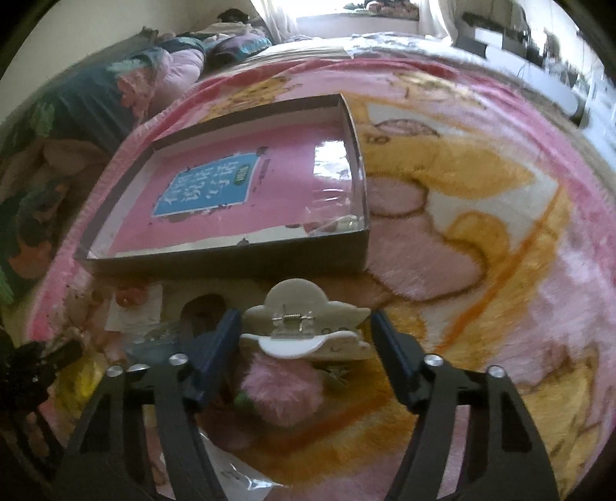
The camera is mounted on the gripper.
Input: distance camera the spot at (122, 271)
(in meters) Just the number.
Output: 0.160
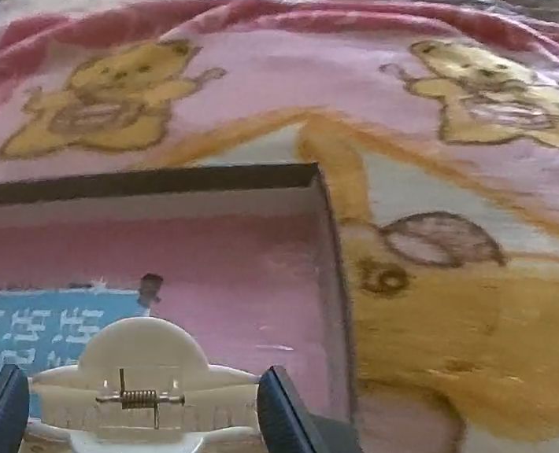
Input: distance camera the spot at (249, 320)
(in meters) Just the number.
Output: 0.247
